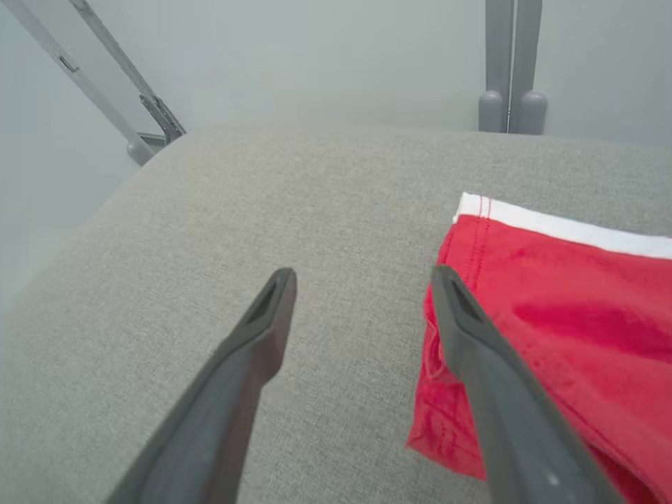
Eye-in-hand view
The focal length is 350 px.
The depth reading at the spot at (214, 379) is 7.0 cm.
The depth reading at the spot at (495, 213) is 19.0 cm.
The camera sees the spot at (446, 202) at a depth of 27.2 cm.
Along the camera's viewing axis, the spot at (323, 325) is 24.2 cm out.
